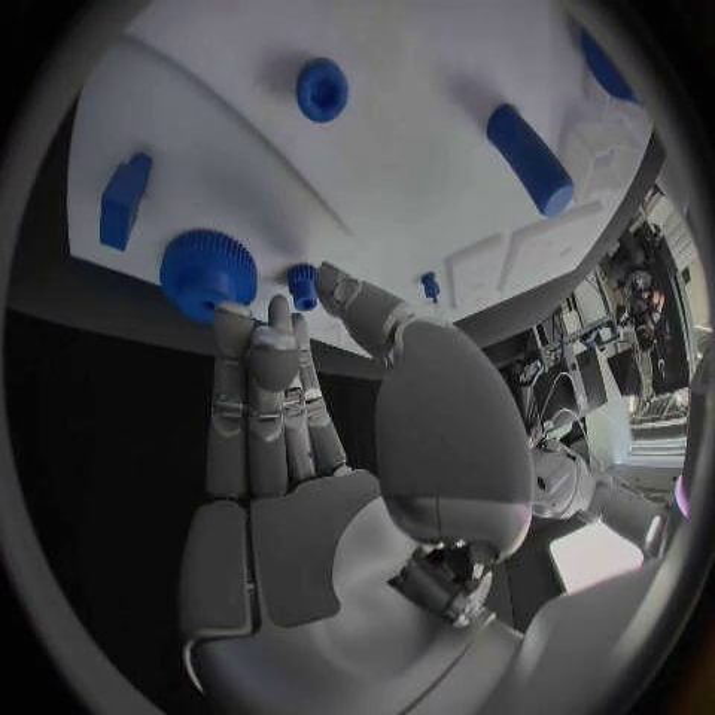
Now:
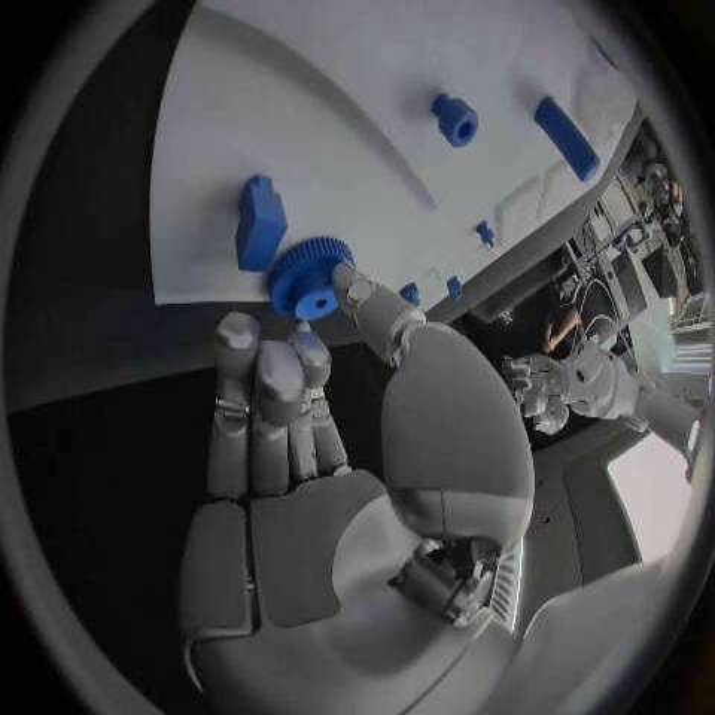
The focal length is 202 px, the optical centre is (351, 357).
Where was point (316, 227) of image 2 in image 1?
[206, 219]
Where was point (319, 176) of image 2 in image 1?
[201, 161]
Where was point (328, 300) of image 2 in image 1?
[214, 305]
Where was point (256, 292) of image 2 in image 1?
[152, 273]
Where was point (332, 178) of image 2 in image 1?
[216, 165]
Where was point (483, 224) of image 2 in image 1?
[430, 275]
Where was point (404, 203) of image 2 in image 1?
[314, 216]
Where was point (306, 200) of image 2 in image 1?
[190, 186]
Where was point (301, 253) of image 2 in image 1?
[186, 244]
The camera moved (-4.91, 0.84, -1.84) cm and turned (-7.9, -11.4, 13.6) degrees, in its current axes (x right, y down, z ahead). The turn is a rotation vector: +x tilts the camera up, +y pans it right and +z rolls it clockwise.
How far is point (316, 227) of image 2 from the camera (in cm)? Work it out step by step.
In image 1: (206, 219)
Lens distortion: too large to triangulate
Depth by eye ≈ 10.1 cm
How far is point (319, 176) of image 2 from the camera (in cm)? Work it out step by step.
In image 1: (201, 161)
Lens distortion: too large to triangulate
Depth by eye ≈ 7.5 cm
